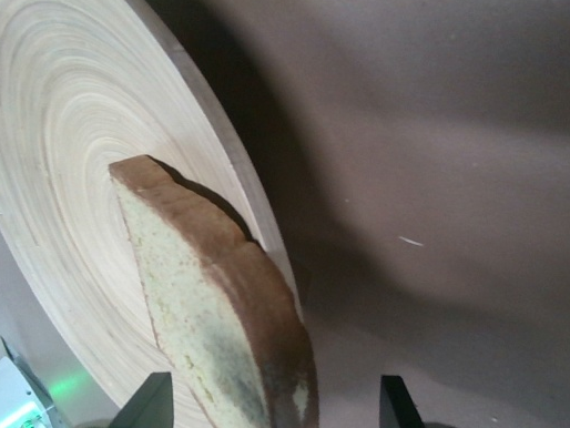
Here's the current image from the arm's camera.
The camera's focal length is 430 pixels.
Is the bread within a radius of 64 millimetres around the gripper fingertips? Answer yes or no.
Yes.
